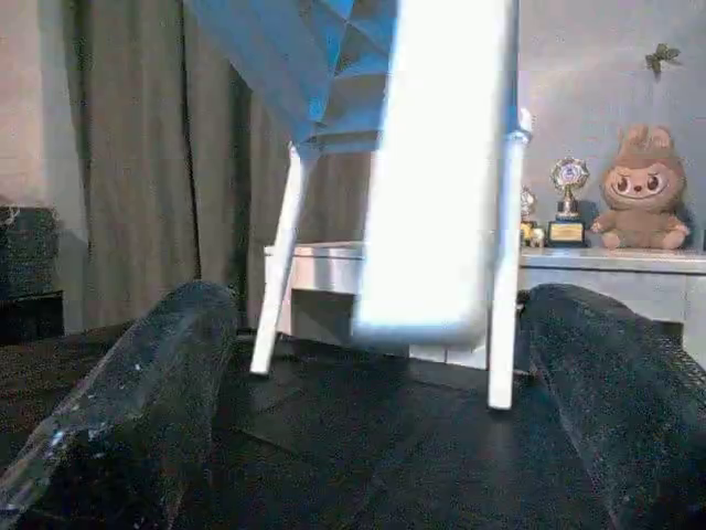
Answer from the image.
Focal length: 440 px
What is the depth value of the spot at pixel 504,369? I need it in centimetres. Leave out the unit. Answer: 51.1
